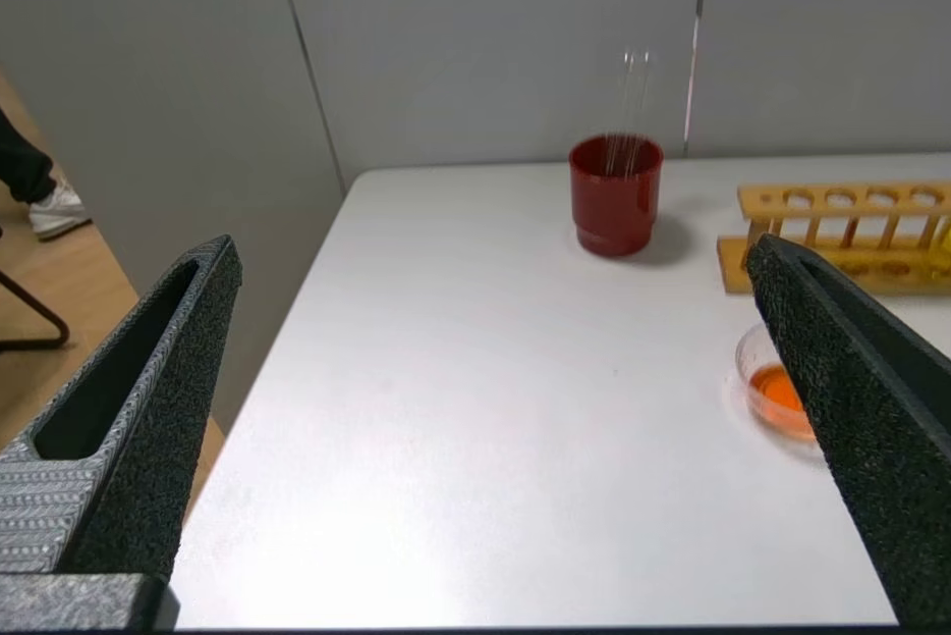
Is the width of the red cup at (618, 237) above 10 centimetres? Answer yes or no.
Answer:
no
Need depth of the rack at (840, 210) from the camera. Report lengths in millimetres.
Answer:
476 millimetres, roughly.
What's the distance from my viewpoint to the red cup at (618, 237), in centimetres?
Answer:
It's 59.0 centimetres away.
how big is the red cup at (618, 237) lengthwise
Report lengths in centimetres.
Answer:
Estimated 11.2 centimetres.
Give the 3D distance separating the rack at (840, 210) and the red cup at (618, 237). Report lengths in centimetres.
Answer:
17.6 centimetres or so.
